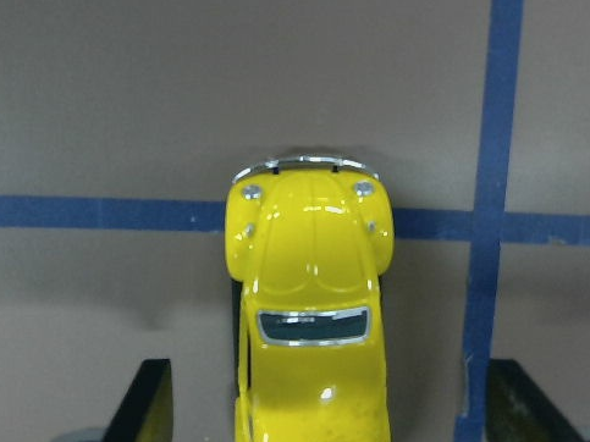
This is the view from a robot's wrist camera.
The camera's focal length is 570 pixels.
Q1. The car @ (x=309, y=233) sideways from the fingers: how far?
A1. 5 millimeters left

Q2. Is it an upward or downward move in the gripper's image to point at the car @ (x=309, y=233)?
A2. up

